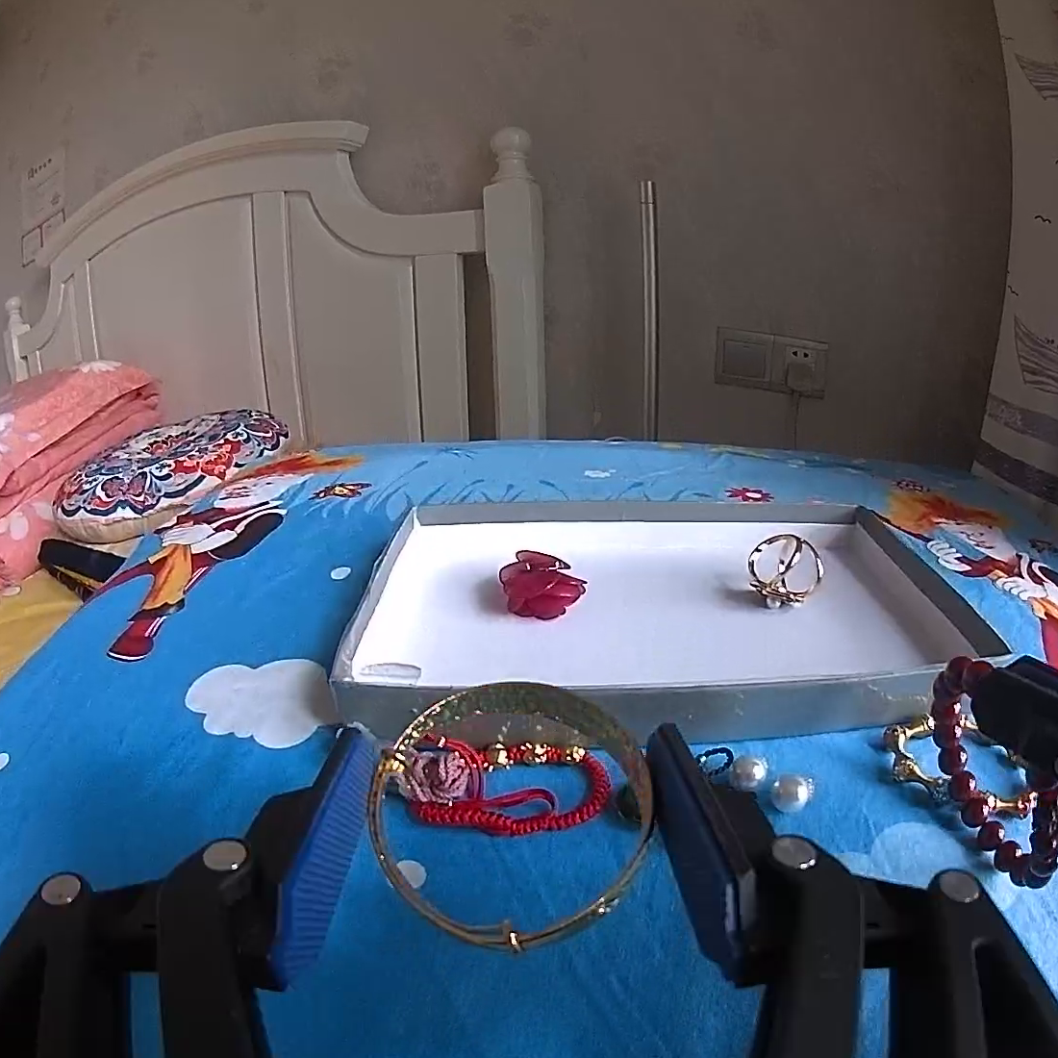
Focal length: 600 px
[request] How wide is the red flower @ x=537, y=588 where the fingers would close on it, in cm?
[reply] I'd say 3.6 cm.
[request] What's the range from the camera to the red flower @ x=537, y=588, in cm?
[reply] It's about 28.3 cm away.
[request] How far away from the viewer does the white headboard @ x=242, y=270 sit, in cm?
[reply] It's roughly 90.4 cm from the lens.
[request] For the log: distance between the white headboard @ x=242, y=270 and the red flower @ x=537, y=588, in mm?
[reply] It's about 1001 mm.
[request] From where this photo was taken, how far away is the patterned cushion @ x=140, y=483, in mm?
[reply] It's roughly 641 mm from the lens.
